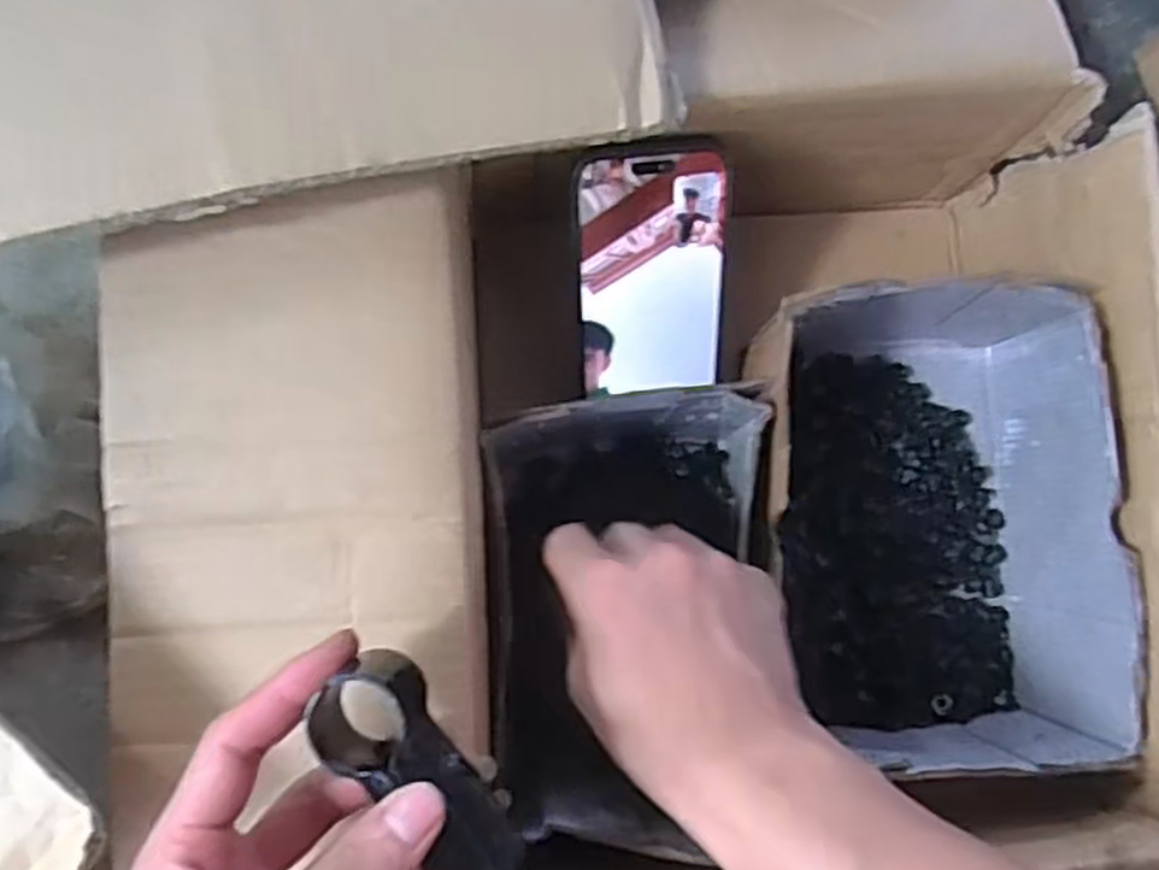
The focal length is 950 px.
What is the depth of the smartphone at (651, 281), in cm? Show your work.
Edge pixels: (649, 138), (657, 388)
Real size across the view ≈ 11.7 cm
Apparent size = √((657 − 649)² + (388 − 138)²) = 250 px
Distance = focal length × real size / apparent size = 950 × 11.7 / 250 = 44.5 cm
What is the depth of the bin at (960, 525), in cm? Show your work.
Edge pixels: (960, 278), (960, 772)
Real size across the view ≈ 23.8 cm
Apparent size = 772 − 278 = 494 px
Distance = focal length × real size / apparent size = 950 × 23.8 / 494 = 45.8 cm
